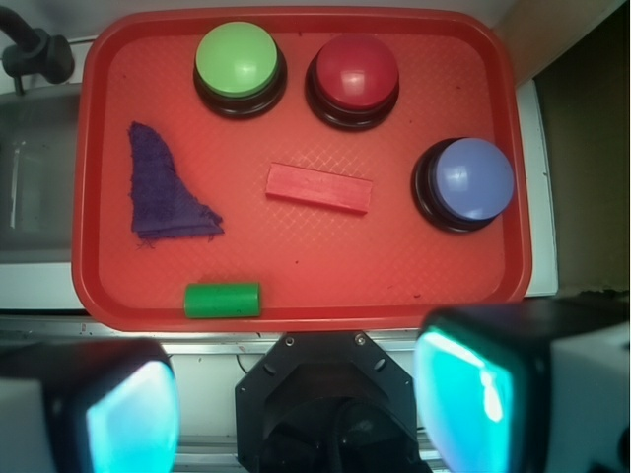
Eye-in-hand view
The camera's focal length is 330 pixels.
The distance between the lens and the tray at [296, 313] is 11.1 inches.
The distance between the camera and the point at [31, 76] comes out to 12.1 inches.
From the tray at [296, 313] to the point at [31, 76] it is 14.3 inches.
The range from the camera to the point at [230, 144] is 11.9 inches.
